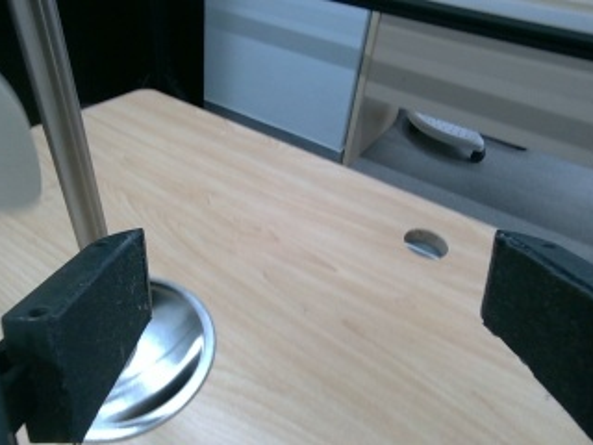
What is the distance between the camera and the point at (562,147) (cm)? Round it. Looks like 127 centimeters.
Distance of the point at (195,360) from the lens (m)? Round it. About 0.32 meters.
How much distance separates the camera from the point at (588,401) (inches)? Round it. 3 inches.
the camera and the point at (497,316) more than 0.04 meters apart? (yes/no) yes
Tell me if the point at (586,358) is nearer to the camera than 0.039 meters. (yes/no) no
